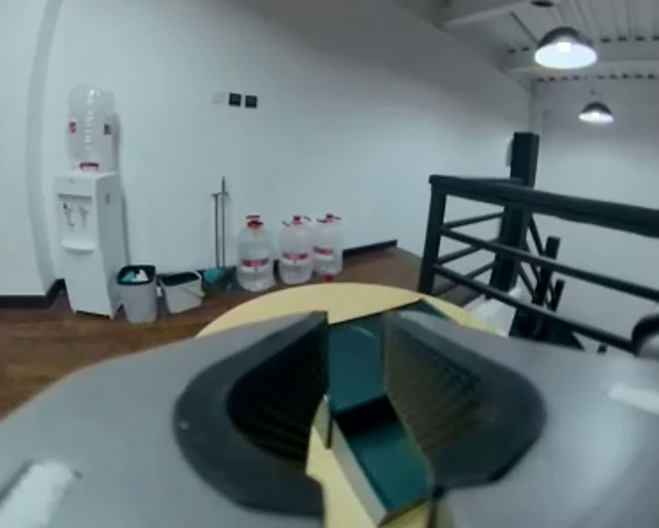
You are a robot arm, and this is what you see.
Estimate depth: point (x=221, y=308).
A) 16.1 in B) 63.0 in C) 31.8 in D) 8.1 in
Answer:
B) 63.0 in
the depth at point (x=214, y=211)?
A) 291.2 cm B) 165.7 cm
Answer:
B) 165.7 cm
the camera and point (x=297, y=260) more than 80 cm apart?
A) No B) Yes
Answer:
B) Yes
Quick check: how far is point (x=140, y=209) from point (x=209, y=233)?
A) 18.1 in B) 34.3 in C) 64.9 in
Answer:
A) 18.1 in
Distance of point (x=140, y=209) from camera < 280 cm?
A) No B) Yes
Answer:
B) Yes
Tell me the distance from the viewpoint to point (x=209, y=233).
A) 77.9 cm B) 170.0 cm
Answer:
B) 170.0 cm
